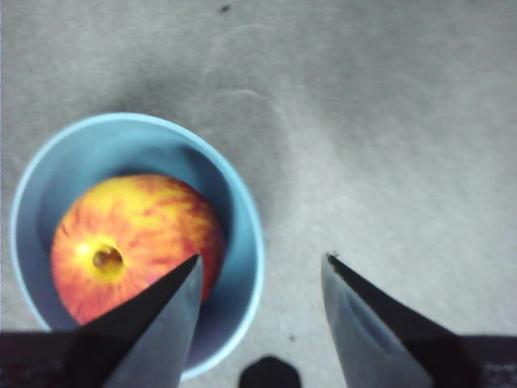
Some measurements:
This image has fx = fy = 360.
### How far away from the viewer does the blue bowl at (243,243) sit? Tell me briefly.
Around 176 mm.

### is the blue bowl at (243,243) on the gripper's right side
no

